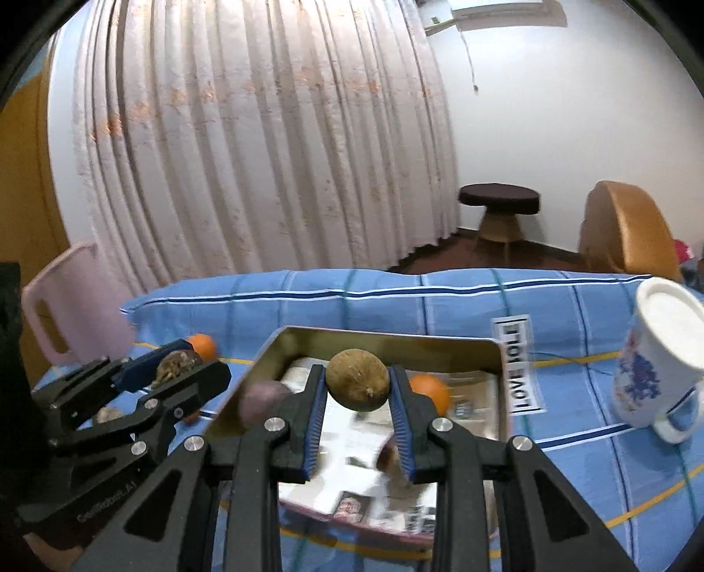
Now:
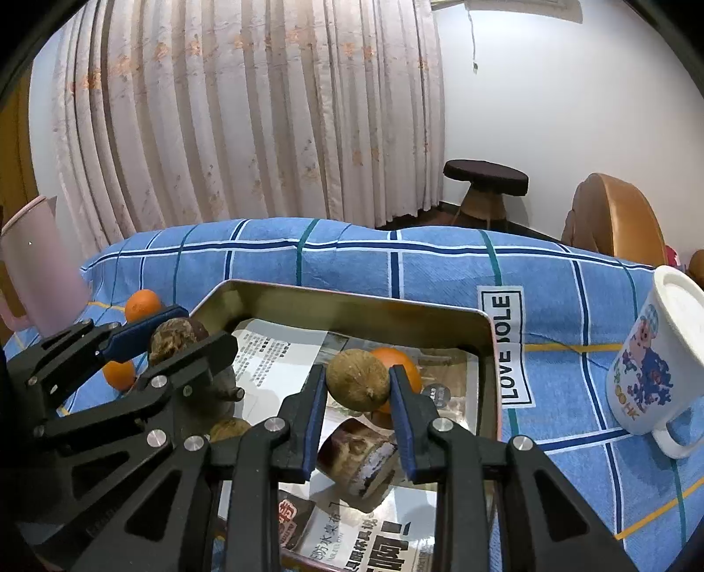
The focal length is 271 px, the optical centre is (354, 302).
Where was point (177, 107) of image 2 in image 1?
[199, 153]
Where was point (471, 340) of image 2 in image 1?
[488, 363]
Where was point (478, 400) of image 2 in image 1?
[497, 410]
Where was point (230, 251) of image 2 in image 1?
[282, 300]
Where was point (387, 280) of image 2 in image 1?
[418, 320]
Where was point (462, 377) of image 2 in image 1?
[483, 393]
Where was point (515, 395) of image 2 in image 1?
[527, 404]
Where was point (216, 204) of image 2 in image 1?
[244, 246]
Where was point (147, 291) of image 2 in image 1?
[203, 335]
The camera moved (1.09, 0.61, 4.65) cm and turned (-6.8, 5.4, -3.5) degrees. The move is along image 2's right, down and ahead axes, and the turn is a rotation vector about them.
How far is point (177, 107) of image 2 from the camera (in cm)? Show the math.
In image 1: (199, 153)
Lens distortion: too large to triangulate
Depth ~ 61.5 cm
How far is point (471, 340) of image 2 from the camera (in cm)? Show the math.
In image 1: (488, 363)
Lens distortion: too large to triangulate
Depth ~ 16.6 cm
